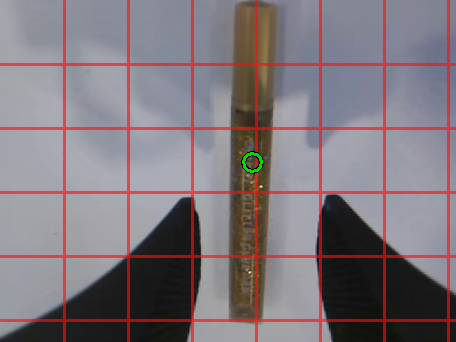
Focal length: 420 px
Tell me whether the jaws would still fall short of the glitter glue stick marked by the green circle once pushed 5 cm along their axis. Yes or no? No.
